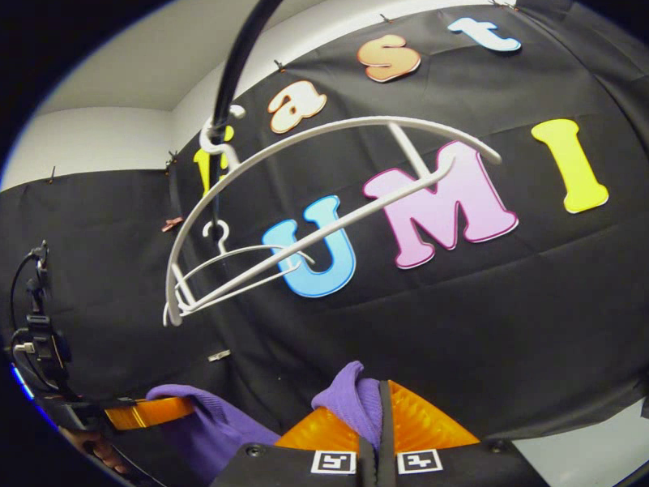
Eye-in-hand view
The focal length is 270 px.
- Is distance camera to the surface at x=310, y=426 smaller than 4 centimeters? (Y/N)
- N
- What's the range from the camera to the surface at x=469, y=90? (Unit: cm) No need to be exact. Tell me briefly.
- Estimated at 53 centimeters.
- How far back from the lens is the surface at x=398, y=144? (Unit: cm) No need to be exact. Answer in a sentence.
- It's roughly 65 centimeters from the lens.
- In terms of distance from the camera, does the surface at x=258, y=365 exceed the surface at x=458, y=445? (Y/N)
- Y
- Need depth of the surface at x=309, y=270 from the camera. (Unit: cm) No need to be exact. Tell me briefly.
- About 80 centimeters from the camera.
